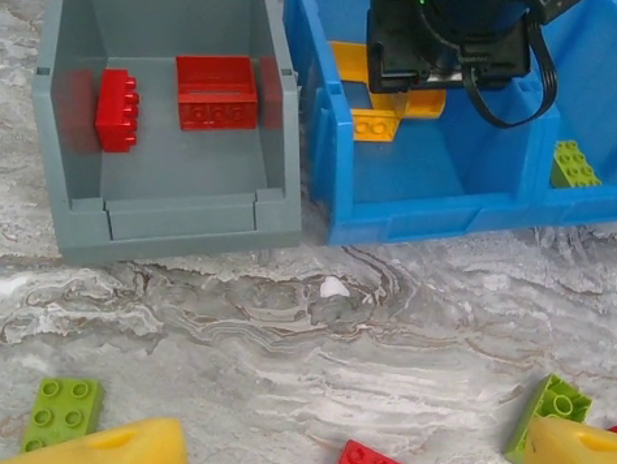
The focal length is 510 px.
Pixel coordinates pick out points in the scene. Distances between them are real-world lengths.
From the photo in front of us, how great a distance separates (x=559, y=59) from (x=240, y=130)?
0.34 meters

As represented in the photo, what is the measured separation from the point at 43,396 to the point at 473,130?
1.181 ft

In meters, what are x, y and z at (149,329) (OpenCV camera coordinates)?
(-0.106, 0.065, 0.347)

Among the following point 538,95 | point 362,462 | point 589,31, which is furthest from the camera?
point 589,31

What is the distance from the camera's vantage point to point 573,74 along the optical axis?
504 millimetres

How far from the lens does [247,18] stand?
47.1cm

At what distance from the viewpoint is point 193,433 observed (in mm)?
311

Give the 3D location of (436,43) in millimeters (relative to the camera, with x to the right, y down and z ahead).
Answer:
(79, -115, 313)

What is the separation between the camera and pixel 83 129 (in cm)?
37.1

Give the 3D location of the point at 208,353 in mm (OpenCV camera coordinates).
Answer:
(-66, 81, 342)

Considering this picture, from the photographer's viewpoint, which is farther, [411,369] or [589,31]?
[589,31]

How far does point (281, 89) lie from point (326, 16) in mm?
184

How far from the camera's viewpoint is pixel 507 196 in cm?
37.6

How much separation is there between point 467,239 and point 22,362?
333 mm

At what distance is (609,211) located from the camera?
407mm

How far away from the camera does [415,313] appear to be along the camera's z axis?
0.37m

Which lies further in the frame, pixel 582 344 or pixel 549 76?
pixel 582 344

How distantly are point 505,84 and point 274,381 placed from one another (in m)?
0.26

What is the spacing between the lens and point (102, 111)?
40.9 centimetres

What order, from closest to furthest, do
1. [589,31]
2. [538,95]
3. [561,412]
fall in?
[561,412] < [538,95] < [589,31]

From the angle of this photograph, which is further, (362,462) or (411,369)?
(411,369)

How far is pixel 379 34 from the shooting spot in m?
0.33

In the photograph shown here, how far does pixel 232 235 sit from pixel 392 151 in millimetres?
189
